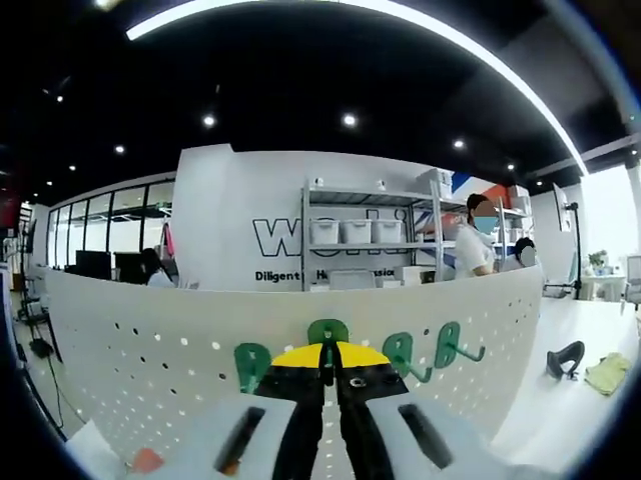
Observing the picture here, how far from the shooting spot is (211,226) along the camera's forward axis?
2.206 metres

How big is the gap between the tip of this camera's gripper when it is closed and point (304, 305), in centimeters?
1.7

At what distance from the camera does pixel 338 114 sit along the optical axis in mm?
2210

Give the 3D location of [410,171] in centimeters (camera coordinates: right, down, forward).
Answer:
(127.5, -111.3, 289.2)

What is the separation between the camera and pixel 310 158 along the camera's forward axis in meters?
2.635

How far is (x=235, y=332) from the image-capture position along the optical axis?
12.0cm

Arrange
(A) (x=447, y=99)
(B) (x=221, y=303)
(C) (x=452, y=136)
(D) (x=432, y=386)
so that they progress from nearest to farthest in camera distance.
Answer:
(B) (x=221, y=303) → (D) (x=432, y=386) → (A) (x=447, y=99) → (C) (x=452, y=136)

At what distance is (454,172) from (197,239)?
410.8 centimetres

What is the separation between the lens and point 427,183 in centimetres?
249.9

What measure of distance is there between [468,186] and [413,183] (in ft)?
4.144

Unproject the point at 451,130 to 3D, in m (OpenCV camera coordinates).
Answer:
(1.765, -1.615, 2.277)

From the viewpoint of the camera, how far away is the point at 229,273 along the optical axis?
232.6 centimetres

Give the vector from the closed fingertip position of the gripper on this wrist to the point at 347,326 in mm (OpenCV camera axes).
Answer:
(16, 3, 8)

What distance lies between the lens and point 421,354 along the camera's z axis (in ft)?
0.460

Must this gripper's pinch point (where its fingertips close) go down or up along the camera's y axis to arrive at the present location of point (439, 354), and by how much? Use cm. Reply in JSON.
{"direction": "down", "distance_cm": 4.2}

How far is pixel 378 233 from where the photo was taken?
6.968ft

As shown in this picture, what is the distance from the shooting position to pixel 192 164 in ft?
7.138

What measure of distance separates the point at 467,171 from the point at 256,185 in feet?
11.714

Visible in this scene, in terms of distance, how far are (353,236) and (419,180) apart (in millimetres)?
1434

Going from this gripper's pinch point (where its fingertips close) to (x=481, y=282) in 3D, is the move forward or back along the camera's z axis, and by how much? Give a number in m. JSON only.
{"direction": "forward", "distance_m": 0.030}

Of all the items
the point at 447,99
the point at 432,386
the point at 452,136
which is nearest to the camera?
the point at 432,386

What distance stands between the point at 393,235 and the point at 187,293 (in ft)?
7.189

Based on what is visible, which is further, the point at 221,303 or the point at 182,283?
the point at 182,283

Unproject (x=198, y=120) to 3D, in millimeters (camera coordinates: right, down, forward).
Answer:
(-1634, -1602, 2008)

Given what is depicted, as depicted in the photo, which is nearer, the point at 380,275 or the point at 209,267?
the point at 209,267

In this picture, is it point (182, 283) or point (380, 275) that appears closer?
point (182, 283)

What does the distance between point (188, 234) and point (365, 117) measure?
8.385 feet
